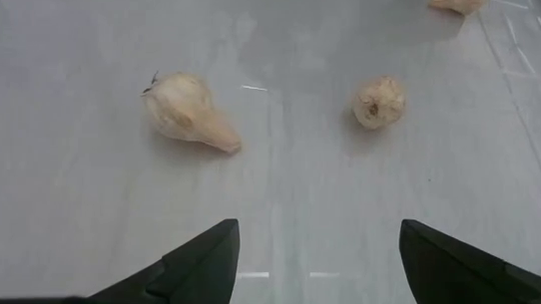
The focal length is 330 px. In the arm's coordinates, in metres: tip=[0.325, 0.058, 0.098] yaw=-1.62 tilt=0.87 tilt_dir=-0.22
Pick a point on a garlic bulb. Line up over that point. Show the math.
Garlic bulb: at (186, 118)
Where the gripper would land: (276, 283)
Gap right in the picture ≈ -0.062 m
Gap up in the picture ≈ 0.087 m
Picture right, in the arm's axes = (cos(yaw), sin(yaw)) = (cos(-1.62), sin(-1.62)) = (-0.049, -0.999)
Picture up, in the arm's axes = (-sin(yaw), cos(yaw)) = (0.999, -0.049)
Move = gap right × picture right + gap up × picture up = -0.062 × (-0.049, -0.999) + 0.087 × (0.999, -0.049) = (0.090, 0.058) m
Target = tip + move = (0.325, 0.058) + (0.090, 0.058) = (0.415, 0.116) m
Length of the move = √(0.090² + 0.058²) = 0.107 m
Already lined up (within 0.02 m)? 0.107 ≥ 0.02, so no
